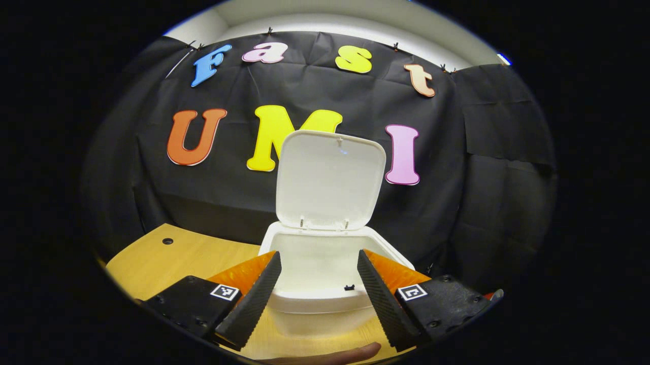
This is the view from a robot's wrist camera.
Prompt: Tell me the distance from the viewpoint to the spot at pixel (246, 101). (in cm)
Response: 50.8 centimeters

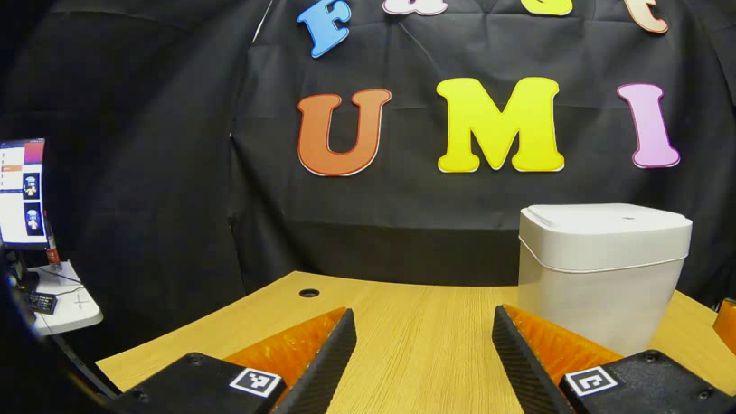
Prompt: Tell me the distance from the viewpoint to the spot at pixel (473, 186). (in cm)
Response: 69.8 centimeters

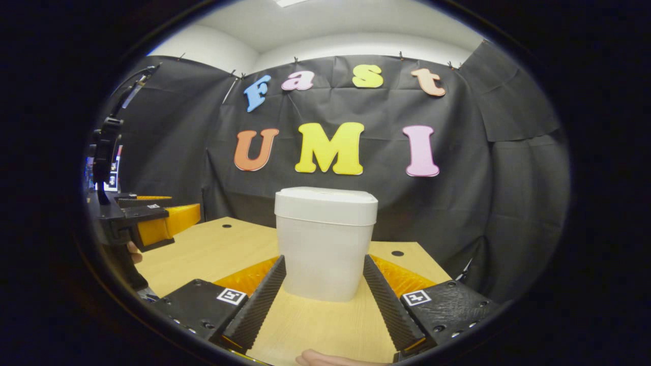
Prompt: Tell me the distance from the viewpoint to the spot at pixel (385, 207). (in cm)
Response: 72.3 centimeters

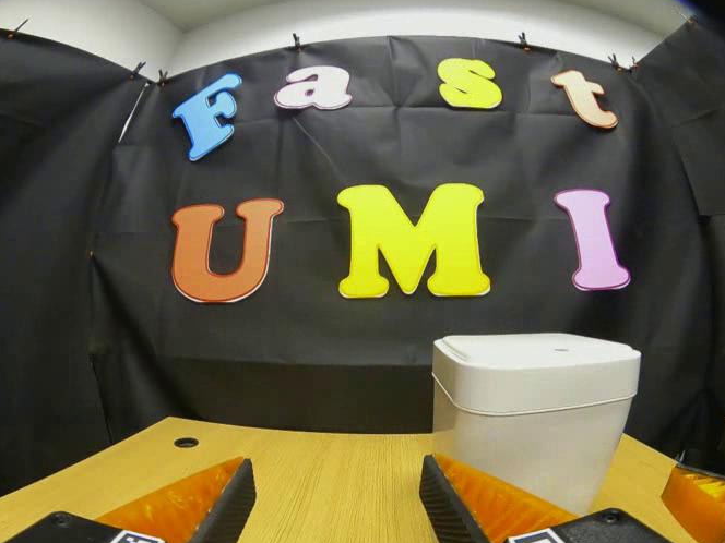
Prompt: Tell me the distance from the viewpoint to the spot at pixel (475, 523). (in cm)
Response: 7.6 centimeters

